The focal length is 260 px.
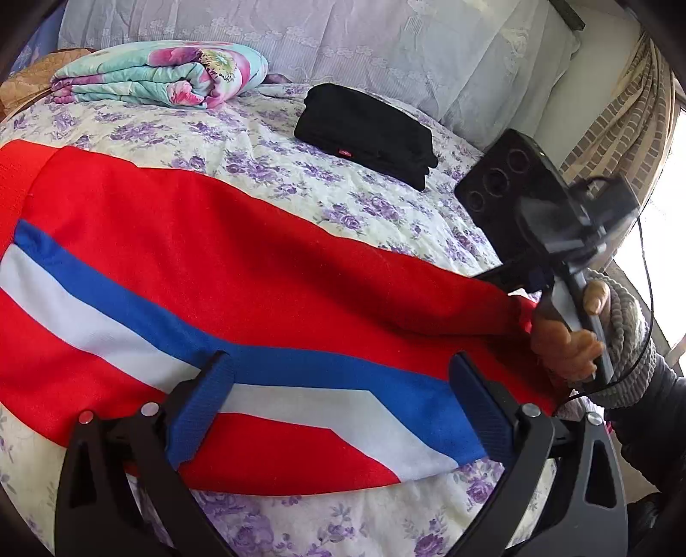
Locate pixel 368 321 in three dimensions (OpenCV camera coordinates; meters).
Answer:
(0.015, 0.022, 0.143)

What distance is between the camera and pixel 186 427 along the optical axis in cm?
6.2

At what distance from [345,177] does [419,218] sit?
0.386 ft

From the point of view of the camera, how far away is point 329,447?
0.295 feet

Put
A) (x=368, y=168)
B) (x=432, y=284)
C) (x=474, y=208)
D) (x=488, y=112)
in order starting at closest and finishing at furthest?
(x=432, y=284) → (x=474, y=208) → (x=368, y=168) → (x=488, y=112)

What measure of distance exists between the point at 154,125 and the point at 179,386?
1.000ft

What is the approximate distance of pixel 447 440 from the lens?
0.106 metres

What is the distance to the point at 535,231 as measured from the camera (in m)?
0.065

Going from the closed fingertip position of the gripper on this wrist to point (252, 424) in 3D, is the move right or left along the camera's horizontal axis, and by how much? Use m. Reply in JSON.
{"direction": "left", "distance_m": 0.034}

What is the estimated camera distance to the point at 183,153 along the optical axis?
0.197 m

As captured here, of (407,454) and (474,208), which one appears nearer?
(407,454)

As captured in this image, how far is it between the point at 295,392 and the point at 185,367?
4.9 cm

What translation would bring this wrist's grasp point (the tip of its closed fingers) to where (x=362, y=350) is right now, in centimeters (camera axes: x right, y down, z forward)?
(1.2, 0.1, 0.1)

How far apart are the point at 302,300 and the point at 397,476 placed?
0.098 m

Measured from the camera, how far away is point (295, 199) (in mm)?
243

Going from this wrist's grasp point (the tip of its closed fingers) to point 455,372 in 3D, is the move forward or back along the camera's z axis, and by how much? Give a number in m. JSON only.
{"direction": "back", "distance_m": 0.029}

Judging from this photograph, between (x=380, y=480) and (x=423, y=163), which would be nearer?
(x=380, y=480)

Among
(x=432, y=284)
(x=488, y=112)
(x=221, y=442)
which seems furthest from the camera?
(x=488, y=112)

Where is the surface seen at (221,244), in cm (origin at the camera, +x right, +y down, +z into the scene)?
(-5.7, -1.8, 11.7)

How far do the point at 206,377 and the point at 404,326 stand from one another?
11.0cm

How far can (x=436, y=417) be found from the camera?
0.116 meters

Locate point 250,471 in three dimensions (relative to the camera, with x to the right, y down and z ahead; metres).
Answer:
(-0.032, 0.067, 0.071)

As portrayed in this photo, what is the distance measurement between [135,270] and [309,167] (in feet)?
0.912

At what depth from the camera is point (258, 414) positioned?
0.306 feet

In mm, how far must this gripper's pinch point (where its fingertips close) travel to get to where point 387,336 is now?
30

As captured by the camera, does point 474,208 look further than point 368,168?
No

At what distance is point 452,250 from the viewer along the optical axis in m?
0.318
